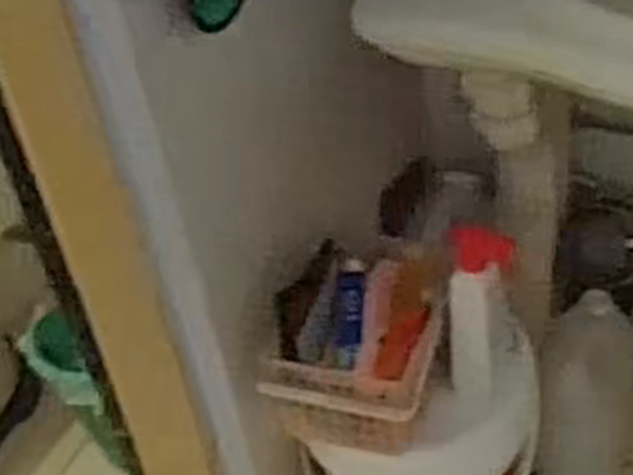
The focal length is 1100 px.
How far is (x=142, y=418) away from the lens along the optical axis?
140.2 centimetres

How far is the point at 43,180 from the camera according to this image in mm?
1187

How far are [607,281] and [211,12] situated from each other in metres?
0.880

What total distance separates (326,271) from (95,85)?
40.1 cm

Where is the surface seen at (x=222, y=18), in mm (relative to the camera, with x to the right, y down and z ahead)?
(-86, -208, 1068)

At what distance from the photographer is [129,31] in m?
1.019

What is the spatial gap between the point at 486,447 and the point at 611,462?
0.304 meters

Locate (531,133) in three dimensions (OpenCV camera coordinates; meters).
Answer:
(0.269, -0.130, 1.363)

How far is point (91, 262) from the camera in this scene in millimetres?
1242

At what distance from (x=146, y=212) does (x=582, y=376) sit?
72.3cm

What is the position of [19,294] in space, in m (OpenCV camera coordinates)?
(-0.463, 0.088, 1.881)

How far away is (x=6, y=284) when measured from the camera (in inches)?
73.49

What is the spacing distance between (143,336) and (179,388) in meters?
0.080

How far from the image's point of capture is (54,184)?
3.883ft

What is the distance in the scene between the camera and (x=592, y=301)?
5.269ft

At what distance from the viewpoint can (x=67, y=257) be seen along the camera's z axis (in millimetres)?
1256

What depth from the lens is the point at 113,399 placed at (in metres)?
1.403
